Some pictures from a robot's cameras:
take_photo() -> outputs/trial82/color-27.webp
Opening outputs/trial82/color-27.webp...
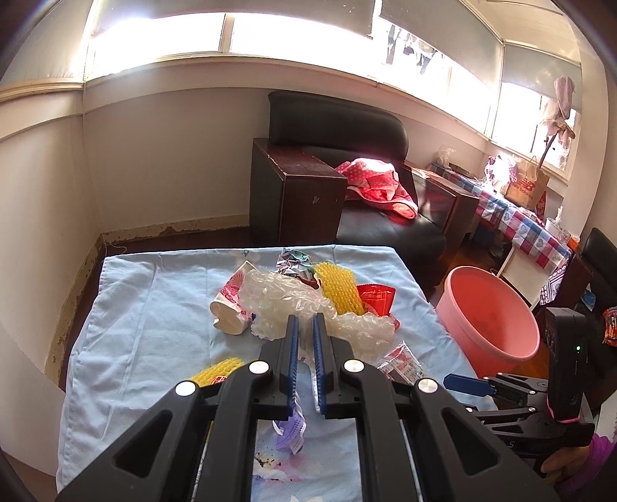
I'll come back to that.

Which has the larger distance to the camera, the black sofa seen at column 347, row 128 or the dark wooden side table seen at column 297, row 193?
the black sofa
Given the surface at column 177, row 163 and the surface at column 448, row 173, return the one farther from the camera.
the surface at column 448, row 173
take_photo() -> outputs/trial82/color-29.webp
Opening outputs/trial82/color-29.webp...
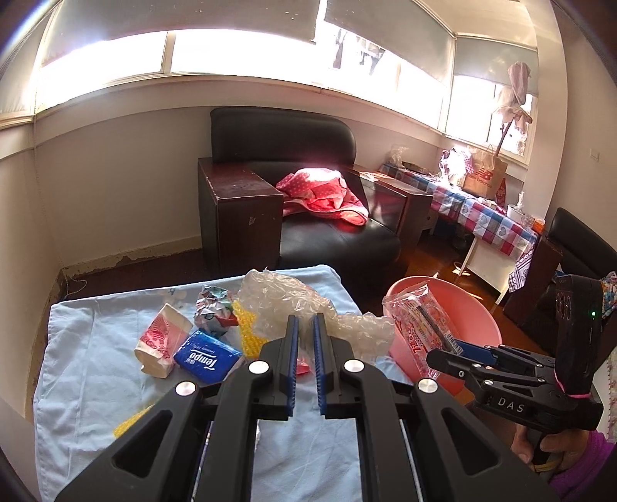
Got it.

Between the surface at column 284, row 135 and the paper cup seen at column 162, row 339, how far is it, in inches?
about 41.9 inches
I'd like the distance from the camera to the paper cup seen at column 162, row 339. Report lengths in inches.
about 9.5 inches
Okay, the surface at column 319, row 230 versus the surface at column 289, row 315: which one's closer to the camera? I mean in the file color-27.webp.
the surface at column 289, row 315
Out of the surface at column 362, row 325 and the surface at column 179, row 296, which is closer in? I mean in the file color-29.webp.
the surface at column 362, row 325
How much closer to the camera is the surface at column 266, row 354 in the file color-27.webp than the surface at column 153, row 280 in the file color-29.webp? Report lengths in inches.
37.6 inches
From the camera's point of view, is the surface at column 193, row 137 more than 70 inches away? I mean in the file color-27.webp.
no
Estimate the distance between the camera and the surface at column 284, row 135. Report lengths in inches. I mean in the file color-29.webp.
about 40.8 inches
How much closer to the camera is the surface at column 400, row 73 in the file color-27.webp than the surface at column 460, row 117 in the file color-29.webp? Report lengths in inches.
22.5 inches
